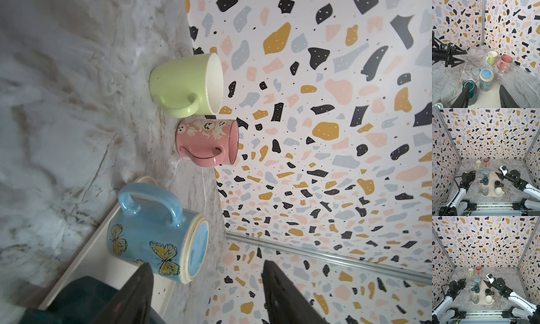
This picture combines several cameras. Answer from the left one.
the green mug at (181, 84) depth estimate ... 26 centimeters
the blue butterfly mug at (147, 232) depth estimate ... 22 centimeters
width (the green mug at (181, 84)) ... 12 centimeters
